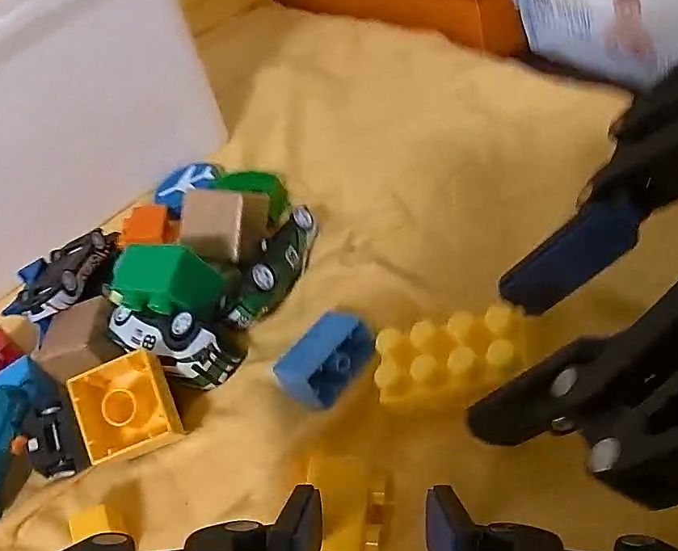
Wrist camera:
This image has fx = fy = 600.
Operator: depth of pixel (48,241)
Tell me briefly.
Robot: The camera is 31.9cm from pixel (48,241).
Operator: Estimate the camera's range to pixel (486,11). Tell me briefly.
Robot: 35.1cm or so.
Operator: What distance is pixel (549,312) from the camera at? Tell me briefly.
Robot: Its depth is about 20.5cm.
